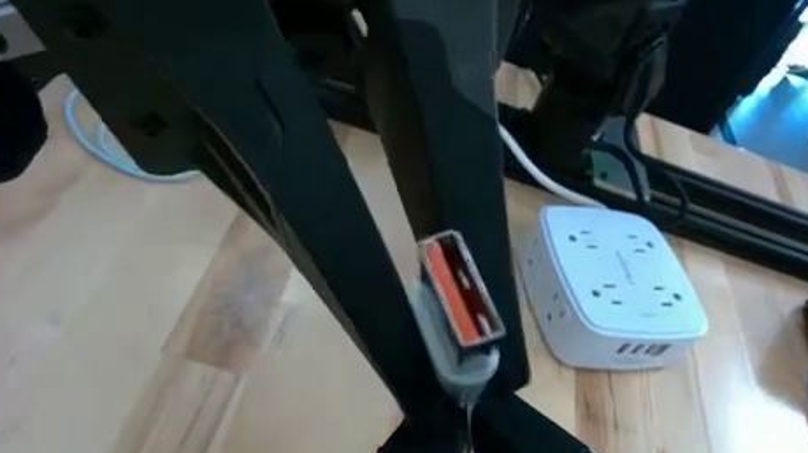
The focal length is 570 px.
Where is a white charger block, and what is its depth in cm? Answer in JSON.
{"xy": [610, 292], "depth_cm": 34.8}
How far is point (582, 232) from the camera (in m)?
0.377
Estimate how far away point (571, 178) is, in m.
0.454
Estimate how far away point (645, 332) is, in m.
0.339
